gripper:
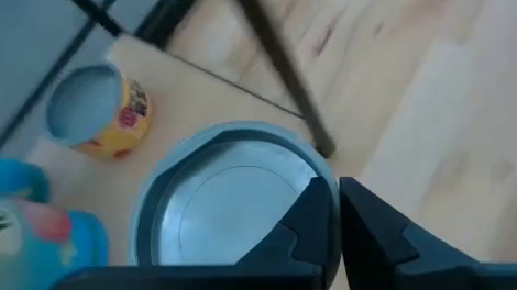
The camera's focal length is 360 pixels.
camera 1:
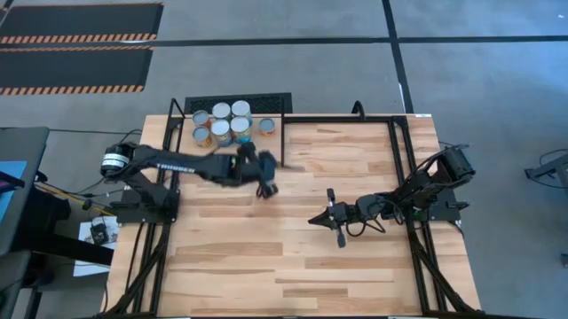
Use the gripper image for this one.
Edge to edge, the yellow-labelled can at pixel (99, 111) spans 2.8 inches.
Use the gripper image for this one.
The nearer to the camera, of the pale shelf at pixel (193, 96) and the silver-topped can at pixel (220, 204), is the silver-topped can.
